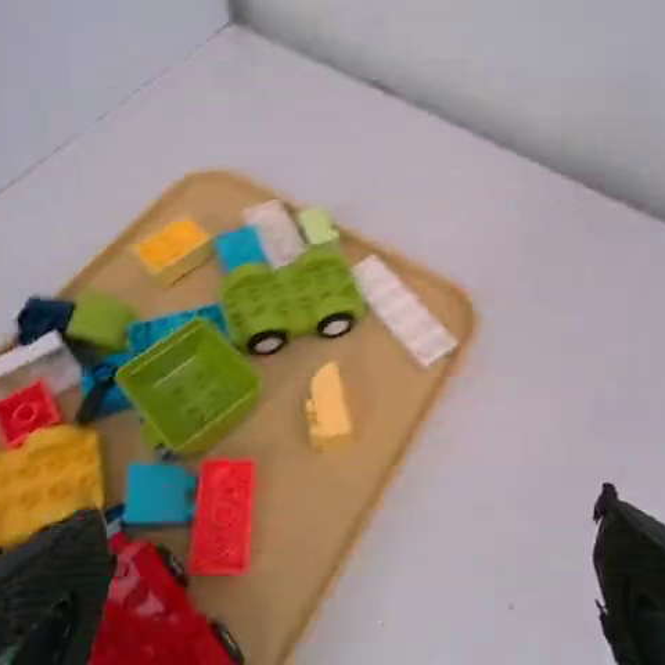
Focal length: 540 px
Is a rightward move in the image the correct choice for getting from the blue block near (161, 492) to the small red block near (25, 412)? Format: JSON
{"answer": "no"}
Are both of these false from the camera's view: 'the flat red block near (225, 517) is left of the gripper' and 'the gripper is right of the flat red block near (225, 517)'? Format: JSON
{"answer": "no"}
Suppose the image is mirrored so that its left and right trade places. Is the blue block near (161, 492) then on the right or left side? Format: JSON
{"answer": "right"}
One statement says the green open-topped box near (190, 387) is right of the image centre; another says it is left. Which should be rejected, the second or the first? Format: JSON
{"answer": "the first"}
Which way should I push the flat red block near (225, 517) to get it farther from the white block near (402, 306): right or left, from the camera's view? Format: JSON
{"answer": "left"}
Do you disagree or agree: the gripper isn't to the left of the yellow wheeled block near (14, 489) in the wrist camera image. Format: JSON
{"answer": "agree"}
